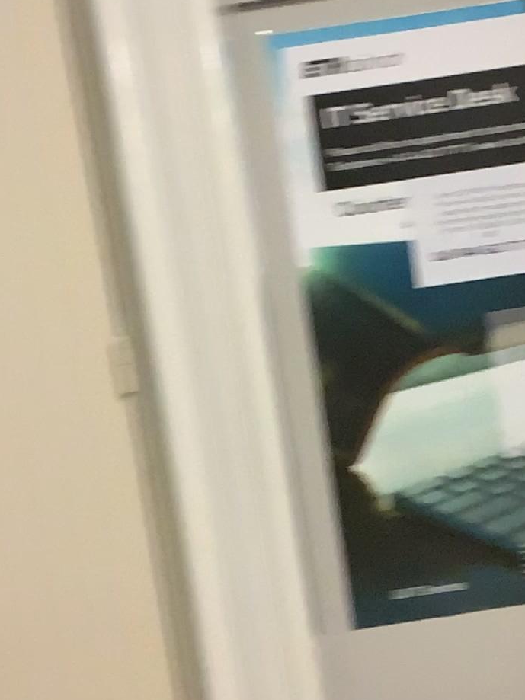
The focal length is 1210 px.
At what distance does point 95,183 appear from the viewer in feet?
5.69

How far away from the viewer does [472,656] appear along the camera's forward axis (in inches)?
95.3

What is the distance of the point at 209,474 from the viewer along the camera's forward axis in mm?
1733

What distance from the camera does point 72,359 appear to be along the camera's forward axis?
5.77 feet

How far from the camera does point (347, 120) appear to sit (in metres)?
2.32

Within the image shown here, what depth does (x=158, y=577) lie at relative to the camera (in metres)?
1.79

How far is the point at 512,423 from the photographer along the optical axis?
236cm

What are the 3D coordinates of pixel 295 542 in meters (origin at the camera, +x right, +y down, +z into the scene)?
(0.05, 0.27, 1.73)

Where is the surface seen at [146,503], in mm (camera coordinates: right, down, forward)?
(-166, 220, 1778)

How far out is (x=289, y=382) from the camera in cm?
173

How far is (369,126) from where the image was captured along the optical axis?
91.3 inches
